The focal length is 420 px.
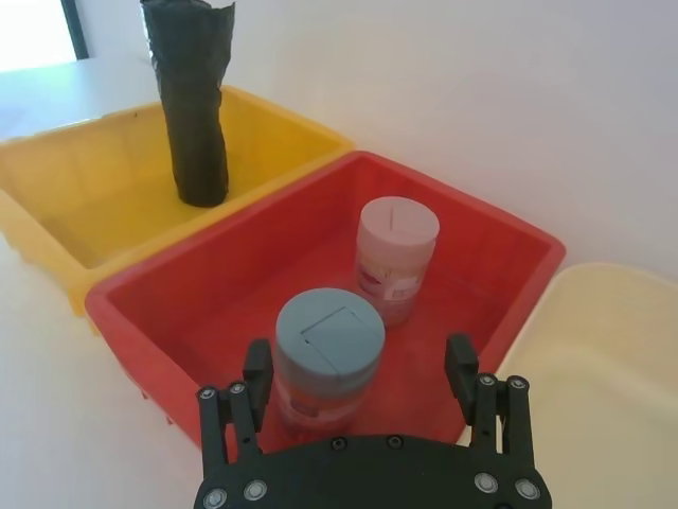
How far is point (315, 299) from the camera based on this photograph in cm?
20.1

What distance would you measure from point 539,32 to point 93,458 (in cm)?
38.1

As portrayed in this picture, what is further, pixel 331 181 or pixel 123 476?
pixel 331 181

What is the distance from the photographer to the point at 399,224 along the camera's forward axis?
10.13 inches

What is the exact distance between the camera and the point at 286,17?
1.327ft

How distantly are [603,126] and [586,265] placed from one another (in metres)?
0.10

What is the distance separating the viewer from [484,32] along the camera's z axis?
304 millimetres

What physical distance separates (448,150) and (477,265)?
0.11m

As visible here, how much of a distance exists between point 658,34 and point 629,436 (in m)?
0.24

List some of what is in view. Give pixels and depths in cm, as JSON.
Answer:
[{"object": "red bin", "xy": [216, 278], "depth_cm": 27.2}, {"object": "pale jar", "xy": [397, 249], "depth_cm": 24.7}, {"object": "blue-lidded jar", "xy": [328, 340], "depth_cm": 18.6}, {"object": "yellow bin", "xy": [65, 159], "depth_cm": 34.3}, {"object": "slim matte roll", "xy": [192, 106], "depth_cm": 31.1}, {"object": "beige bin", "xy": [600, 318], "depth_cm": 27.4}]

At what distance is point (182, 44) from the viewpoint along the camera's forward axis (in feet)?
0.89

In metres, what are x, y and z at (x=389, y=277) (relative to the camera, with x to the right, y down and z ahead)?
(0.030, 0.014, 0.259)

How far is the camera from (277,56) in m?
0.43

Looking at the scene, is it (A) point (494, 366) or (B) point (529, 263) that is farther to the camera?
(B) point (529, 263)

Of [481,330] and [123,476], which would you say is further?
[481,330]

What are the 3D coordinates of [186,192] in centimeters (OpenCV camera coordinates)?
(-13.9, -5.6, 37.5)

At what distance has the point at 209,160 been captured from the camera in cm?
35.7

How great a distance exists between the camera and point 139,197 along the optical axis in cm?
38.6
